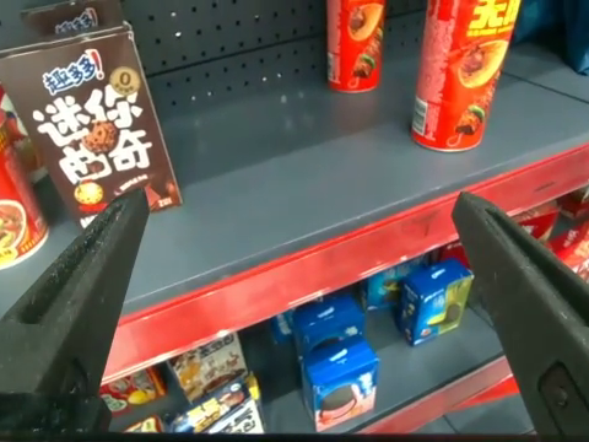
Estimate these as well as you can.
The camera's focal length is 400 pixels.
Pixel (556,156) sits 38.3cm from the camera.
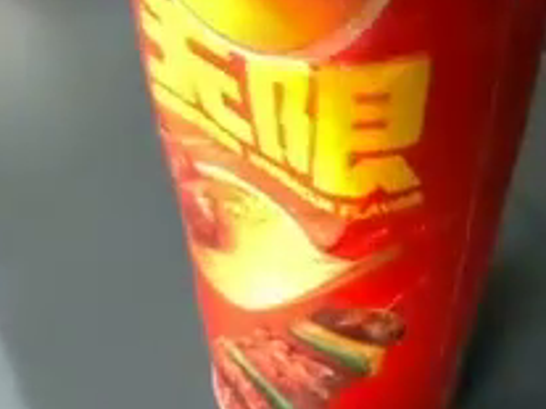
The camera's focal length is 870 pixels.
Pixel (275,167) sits 14.7cm from the camera.
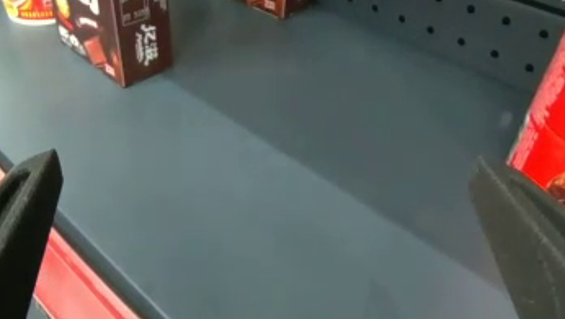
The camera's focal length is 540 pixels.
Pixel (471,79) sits 41.8cm from the camera.
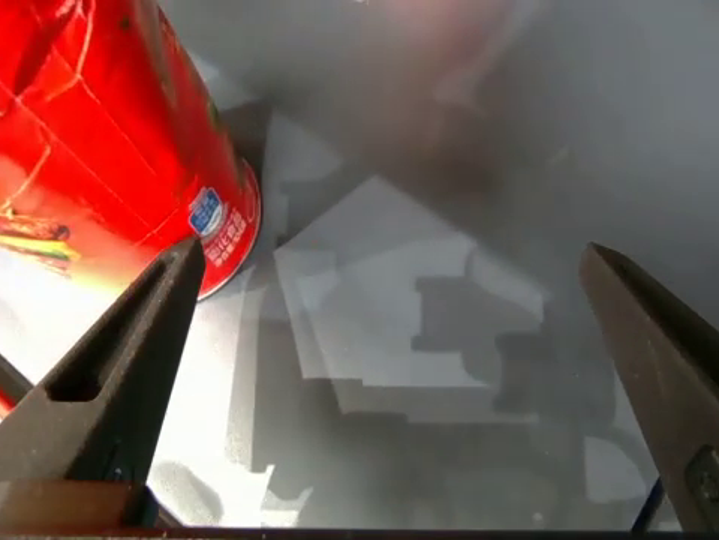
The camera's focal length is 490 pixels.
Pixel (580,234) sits 18.0cm from the camera.
